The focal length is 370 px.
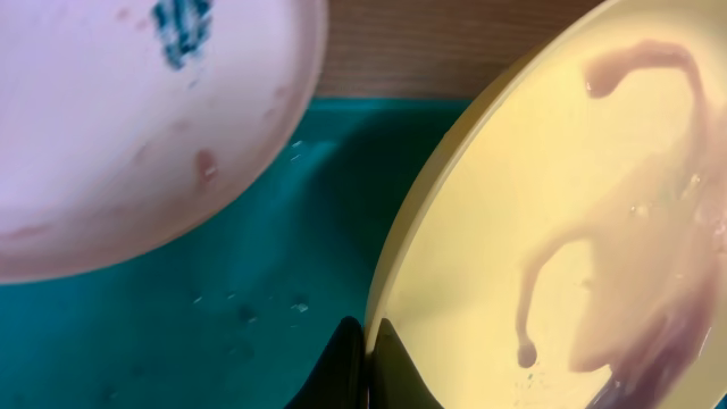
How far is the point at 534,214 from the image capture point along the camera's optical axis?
0.101 m

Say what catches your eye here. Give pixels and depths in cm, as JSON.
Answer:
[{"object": "yellow-green plate", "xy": [545, 205], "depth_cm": 10.0}, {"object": "white plate", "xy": [115, 126], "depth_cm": 13.5}, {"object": "tray", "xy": [228, 318], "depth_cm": 16.1}]

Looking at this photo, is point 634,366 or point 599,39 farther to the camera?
point 634,366

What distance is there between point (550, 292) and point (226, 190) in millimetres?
122

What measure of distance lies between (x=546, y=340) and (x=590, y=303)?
1.8 cm

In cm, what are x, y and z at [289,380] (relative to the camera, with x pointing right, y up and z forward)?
(-3.5, -8.0, 16.8)

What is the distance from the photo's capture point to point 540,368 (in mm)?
124

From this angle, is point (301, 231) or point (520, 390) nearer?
point (520, 390)

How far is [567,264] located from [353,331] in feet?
0.225

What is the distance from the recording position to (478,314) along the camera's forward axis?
0.110m

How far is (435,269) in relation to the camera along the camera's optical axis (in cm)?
10.1

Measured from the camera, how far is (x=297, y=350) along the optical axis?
169 mm

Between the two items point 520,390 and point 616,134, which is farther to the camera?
point 520,390

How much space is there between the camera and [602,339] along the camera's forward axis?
123 mm

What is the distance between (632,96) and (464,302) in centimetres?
7.0

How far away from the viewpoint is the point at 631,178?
0.337 ft

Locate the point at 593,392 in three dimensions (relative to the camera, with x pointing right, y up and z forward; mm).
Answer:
(83, -68, 133)

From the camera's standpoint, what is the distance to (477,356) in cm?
11.6
